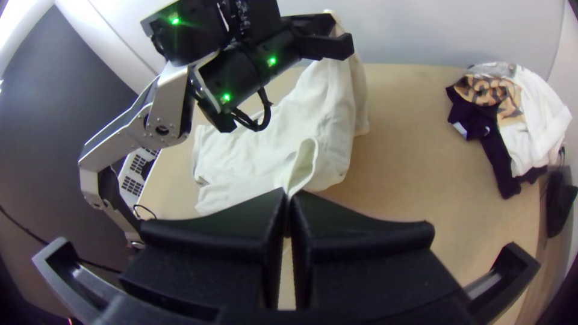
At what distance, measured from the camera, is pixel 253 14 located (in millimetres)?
156

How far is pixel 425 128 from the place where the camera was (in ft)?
1.218

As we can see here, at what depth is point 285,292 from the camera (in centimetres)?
31.1

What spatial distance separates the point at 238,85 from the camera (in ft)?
0.570

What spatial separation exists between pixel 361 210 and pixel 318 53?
0.944ft

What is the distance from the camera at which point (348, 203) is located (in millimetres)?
367

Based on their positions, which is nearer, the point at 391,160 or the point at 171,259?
the point at 171,259

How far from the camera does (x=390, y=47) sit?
502mm

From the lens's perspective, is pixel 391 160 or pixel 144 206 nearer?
pixel 391 160

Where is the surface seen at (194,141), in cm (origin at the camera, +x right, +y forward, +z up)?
(-30.3, 61.4, -1.2)

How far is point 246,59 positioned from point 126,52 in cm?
127.5

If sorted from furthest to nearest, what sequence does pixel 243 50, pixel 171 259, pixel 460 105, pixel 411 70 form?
pixel 411 70
pixel 460 105
pixel 243 50
pixel 171 259

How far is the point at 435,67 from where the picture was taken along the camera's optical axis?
1.425 feet

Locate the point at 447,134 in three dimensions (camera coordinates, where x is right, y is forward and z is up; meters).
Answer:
(0.332, 0.341, 0.007)

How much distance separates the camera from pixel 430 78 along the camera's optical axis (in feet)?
1.389

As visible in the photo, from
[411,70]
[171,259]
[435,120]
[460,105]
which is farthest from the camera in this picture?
[411,70]

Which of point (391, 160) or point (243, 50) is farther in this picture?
point (391, 160)

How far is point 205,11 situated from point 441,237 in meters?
0.444

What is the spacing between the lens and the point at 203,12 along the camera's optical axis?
0.419ft

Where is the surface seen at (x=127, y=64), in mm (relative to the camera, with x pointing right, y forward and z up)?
(-1078, 994, 492)

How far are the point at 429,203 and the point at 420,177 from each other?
53 mm

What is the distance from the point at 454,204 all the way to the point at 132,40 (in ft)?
4.599

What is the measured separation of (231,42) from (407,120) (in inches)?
15.43
